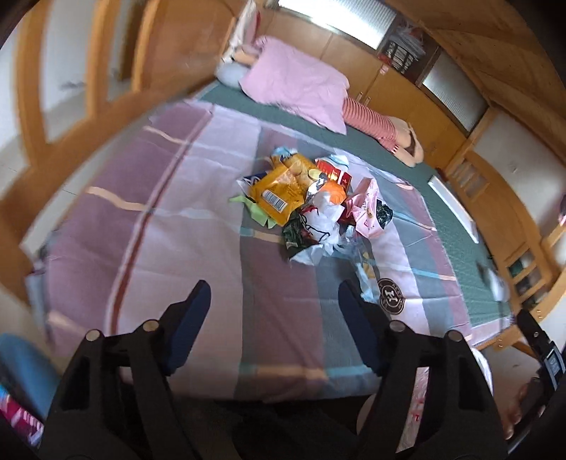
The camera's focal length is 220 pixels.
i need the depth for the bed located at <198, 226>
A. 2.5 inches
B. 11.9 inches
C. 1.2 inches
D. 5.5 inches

B

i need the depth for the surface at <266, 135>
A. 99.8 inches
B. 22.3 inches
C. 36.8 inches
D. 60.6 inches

B

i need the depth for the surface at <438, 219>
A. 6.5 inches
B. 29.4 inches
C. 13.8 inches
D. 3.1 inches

B

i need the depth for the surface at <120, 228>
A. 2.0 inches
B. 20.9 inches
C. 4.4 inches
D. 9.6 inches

D

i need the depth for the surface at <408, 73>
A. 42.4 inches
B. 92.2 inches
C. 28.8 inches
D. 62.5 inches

A

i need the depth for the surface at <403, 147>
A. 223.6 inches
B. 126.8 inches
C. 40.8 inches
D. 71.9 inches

C

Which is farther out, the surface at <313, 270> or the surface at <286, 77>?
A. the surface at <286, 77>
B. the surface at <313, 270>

A

